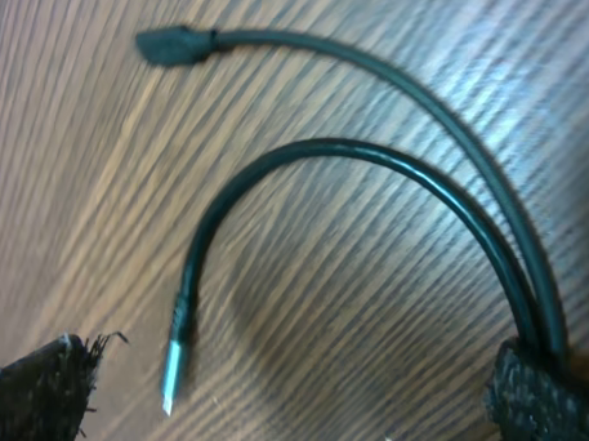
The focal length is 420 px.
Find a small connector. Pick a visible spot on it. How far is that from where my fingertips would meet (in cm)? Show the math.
Where the fingertips would meet: at (298, 361), depth ≈ 9.5 cm
Small connector: at (172, 47), depth ≈ 14.2 cm
Forward = object depth - fingertip depth = 14.2 - 9.5 = 4.7 cm
Right of the fingertips ≈ -4.3 cm
Down from the fingertips ≈ -9.0 cm
Distance = √(forward² + right² + down²) = √(4.7² + (-4.3)² + (-9.0)²) = 11.0 cm
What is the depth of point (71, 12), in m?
0.176
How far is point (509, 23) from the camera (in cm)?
9.2
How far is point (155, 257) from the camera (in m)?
0.159
